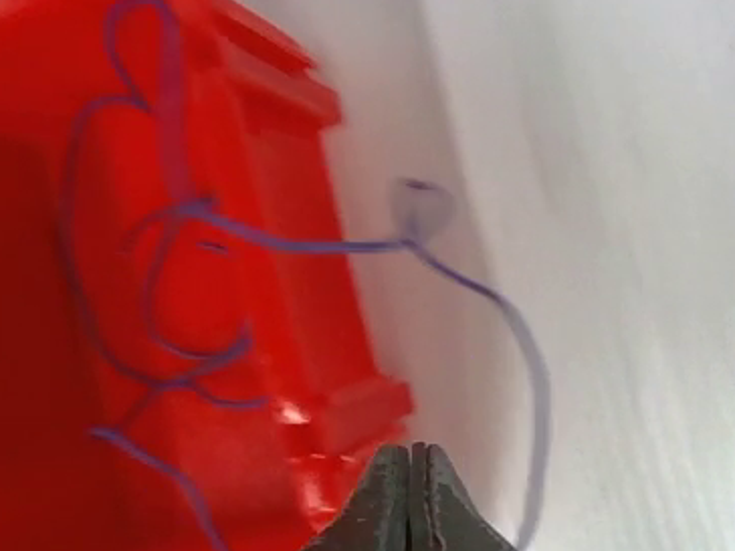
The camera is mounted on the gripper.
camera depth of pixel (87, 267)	30 centimeters.
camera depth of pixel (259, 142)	21 centimeters.
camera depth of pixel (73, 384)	29 centimeters.
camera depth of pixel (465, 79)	26 centimeters.
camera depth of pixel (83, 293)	30 centimeters.
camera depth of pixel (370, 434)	21 centimeters.
